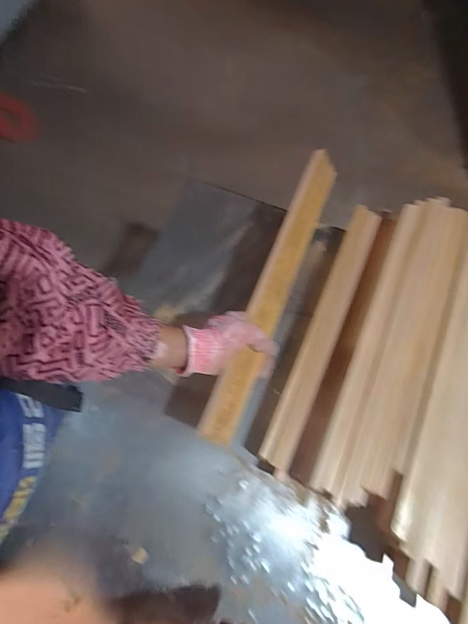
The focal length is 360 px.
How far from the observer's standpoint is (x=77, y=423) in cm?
59.7

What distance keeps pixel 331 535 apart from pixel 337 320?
0.334 m

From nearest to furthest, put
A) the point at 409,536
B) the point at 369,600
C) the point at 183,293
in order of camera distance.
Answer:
1. the point at 409,536
2. the point at 369,600
3. the point at 183,293

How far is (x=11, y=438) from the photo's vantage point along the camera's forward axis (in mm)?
405

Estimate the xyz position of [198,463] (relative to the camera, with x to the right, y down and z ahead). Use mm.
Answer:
(-53, 244, 579)

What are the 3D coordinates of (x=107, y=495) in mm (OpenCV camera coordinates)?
(-189, 282, 568)

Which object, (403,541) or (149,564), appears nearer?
(403,541)

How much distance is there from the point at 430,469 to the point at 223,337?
0.326 metres

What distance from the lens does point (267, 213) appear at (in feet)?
2.369

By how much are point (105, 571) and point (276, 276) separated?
0.483m

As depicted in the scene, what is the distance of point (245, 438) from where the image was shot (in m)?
0.586

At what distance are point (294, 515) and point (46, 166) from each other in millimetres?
1601

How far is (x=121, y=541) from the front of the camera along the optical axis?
537mm

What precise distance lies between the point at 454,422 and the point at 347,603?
0.299 meters

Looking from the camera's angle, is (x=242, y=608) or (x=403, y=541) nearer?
(x=403, y=541)

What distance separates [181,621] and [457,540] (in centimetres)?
38.1

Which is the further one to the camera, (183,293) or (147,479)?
(183,293)

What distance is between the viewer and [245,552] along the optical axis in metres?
0.531

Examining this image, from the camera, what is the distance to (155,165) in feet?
5.327

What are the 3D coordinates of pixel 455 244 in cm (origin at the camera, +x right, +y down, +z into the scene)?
(37.4, -11.2, 56.4)

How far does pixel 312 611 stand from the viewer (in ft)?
1.616

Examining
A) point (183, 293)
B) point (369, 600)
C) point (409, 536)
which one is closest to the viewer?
point (409, 536)

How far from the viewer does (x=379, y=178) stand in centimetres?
162.7
